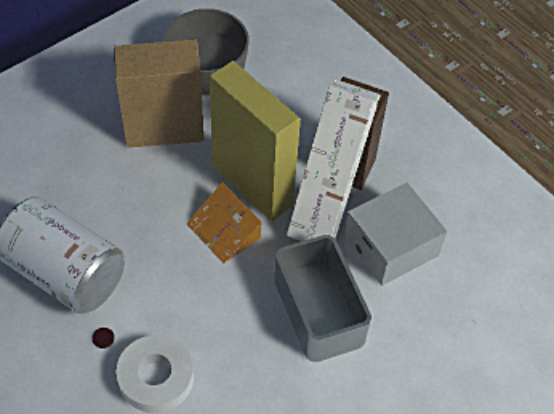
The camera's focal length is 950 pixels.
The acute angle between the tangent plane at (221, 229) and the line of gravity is 57°.
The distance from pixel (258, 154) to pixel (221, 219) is 90 mm.
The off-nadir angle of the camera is 34°.
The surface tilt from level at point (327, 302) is 0°.
